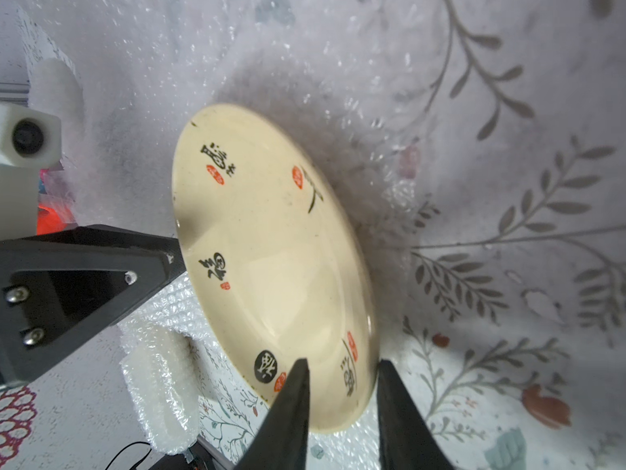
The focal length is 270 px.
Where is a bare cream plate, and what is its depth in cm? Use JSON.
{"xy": [274, 263], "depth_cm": 14.8}
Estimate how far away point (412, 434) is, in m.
0.063
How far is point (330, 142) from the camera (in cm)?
10.6
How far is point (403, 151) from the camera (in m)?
0.088
